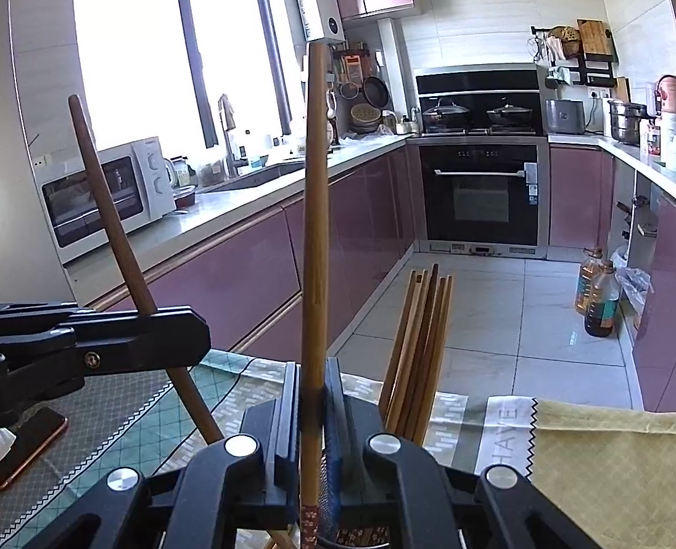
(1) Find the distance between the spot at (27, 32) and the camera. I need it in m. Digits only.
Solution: 0.721
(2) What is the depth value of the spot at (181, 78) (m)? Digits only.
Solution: 1.534
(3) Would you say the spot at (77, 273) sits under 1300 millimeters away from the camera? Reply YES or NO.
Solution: YES.
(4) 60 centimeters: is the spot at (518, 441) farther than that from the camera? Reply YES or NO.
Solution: NO.
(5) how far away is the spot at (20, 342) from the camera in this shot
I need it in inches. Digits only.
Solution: 3.0
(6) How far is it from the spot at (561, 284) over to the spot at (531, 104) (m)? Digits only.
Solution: 1.158
